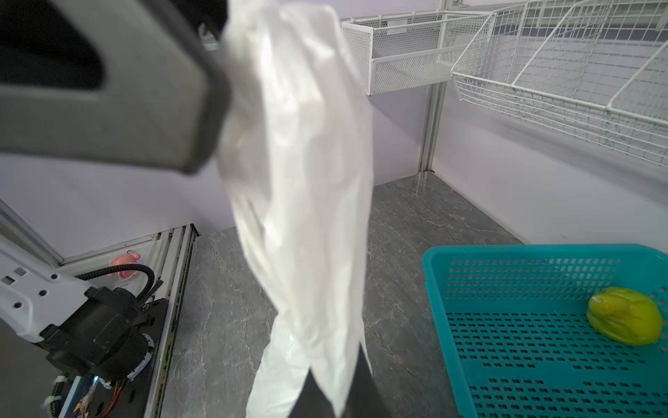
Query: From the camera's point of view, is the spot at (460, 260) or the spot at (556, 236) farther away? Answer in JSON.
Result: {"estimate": "spot at (556, 236)"}
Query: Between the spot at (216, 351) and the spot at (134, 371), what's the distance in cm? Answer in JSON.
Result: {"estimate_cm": 11.3}
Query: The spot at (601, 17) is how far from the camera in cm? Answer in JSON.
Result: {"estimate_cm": 32.9}
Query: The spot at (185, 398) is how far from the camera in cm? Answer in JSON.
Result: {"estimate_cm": 34.1}
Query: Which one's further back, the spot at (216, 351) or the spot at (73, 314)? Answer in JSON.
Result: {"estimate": "spot at (216, 351)"}
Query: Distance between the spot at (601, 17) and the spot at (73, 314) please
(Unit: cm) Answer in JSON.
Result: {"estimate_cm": 78.3}
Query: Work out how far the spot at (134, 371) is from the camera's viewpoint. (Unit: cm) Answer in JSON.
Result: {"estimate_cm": 35.7}
